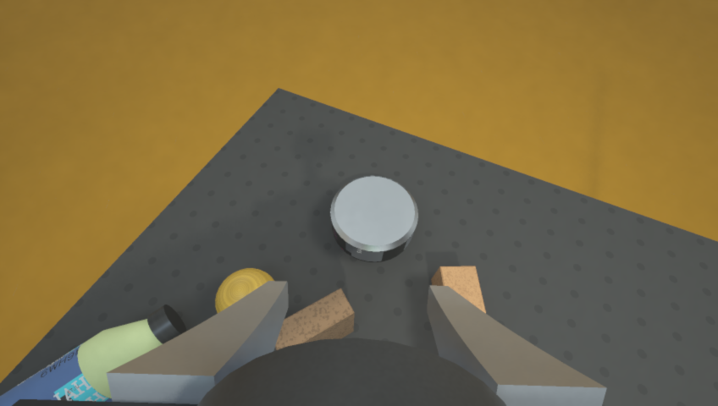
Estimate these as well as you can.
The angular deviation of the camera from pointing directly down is 32°.
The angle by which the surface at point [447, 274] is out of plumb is 89°.
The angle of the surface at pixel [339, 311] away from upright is 90°.
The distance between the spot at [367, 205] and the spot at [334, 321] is 4.8 inches.
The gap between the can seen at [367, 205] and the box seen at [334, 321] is 2.0 inches.
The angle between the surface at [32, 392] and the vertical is 82°.
